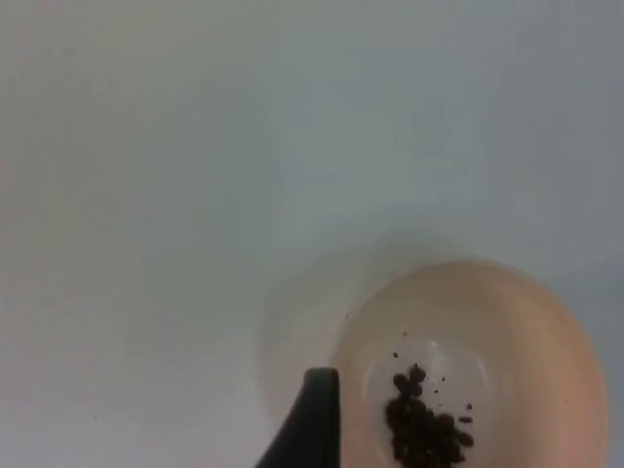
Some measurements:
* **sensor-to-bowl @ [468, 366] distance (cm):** 35.4
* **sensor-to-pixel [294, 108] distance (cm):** 37.1
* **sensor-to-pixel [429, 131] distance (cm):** 38.4
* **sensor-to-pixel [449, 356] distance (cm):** 35.3
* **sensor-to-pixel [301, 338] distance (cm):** 34.6
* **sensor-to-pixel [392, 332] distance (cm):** 34.7
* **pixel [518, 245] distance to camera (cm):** 38.0
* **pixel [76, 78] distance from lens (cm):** 35.0
